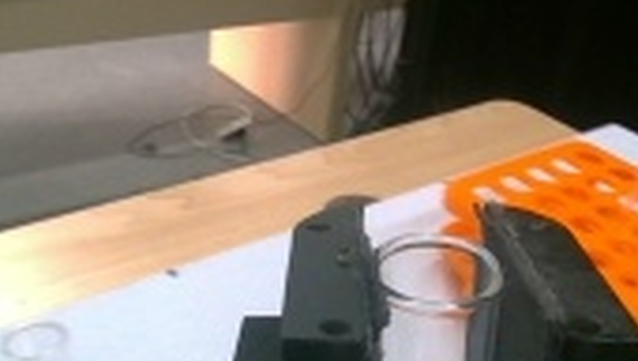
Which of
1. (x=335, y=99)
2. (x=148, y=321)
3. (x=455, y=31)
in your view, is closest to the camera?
(x=148, y=321)

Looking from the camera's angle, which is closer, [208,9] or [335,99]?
[208,9]

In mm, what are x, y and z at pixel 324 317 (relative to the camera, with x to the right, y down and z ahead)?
(1, 14, 85)

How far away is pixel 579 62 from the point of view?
1.405 m

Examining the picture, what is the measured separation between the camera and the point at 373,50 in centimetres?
184.4

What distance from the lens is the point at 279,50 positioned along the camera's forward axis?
2.102 m

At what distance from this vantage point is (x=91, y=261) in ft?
1.450

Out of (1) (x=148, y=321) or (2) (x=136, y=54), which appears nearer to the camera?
(1) (x=148, y=321)

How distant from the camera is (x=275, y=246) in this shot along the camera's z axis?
442 mm

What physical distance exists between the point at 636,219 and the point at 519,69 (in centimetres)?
112.9

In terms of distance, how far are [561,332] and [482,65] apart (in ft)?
4.853

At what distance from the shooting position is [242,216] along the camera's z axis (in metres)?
0.499

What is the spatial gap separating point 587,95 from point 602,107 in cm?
3.5

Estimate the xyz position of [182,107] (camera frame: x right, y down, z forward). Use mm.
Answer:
(-353, -185, 2155)

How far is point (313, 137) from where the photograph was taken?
204.8 centimetres

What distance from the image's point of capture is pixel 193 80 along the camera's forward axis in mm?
2309

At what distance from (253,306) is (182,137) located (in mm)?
1654

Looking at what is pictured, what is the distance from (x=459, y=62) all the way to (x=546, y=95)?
169 mm

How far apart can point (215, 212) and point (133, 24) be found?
4.045ft

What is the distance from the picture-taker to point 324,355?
8.1 centimetres

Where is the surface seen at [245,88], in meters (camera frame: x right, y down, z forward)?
(-0.199, -0.249, 2.291)

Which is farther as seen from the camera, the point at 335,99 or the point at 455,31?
the point at 335,99

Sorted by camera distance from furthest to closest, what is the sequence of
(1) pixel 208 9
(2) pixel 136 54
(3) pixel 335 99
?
1. (2) pixel 136 54
2. (3) pixel 335 99
3. (1) pixel 208 9
